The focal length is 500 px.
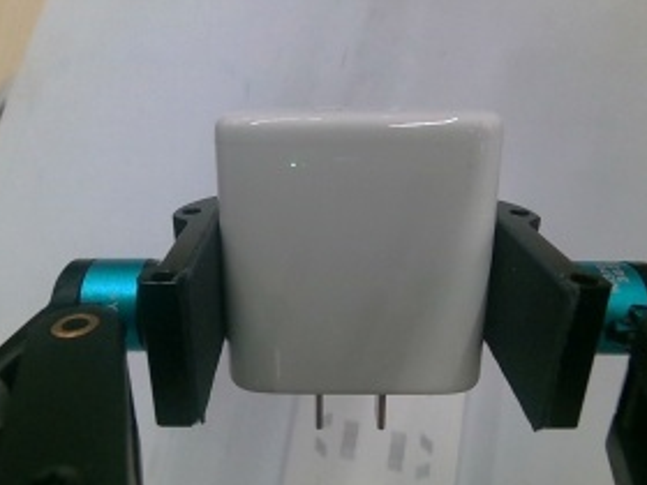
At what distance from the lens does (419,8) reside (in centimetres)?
35.8

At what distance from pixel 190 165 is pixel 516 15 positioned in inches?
9.84

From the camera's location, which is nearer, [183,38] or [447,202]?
[447,202]

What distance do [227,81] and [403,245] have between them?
311mm

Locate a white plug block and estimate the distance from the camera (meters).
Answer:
(357, 257), 0.091 meters

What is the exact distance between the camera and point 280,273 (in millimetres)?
92

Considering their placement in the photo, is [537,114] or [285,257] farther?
[537,114]

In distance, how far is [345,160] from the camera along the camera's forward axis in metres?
0.087

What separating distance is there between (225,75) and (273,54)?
0.039 metres

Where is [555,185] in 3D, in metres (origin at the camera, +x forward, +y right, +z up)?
(0.315, 0.144, 0.035)

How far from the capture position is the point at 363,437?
268mm

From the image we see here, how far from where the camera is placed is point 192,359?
80 millimetres

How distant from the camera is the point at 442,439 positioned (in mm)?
263

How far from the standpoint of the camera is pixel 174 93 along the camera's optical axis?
36.9cm

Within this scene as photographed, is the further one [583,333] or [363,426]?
[363,426]

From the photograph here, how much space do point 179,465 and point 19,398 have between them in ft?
0.911

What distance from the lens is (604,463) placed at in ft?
0.903

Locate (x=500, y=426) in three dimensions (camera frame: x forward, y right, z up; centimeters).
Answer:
(28.6, 9.9, -10.3)
